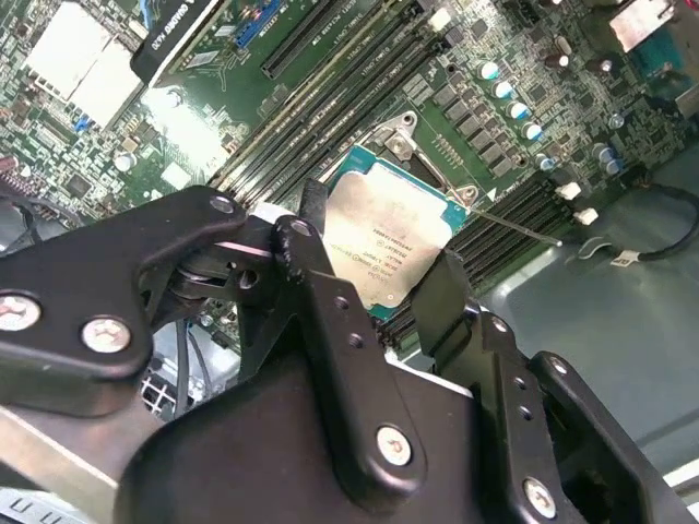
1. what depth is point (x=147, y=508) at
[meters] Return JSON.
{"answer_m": 0.048}
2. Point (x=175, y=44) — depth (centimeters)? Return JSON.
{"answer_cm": 15.2}
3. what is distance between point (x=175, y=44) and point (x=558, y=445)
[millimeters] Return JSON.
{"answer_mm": 172}
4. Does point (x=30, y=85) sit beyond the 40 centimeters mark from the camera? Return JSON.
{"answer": false}
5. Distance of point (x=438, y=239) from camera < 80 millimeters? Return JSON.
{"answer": false}
